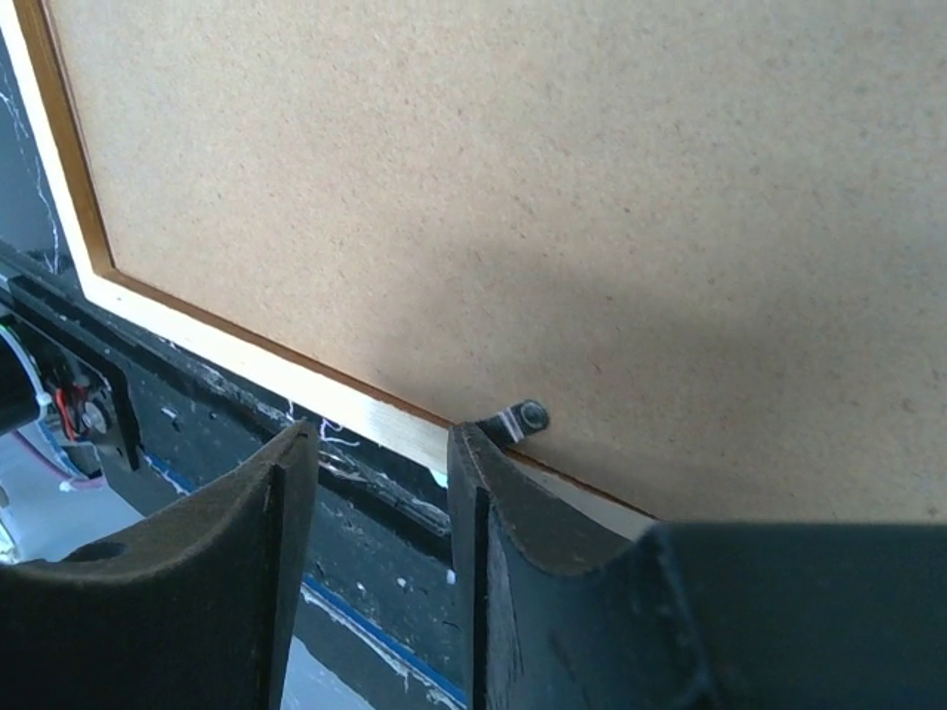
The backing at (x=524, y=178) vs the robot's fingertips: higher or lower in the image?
Higher.
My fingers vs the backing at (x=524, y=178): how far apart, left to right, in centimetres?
Right 2.9 centimeters.
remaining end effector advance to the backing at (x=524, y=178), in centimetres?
2.0 centimeters.
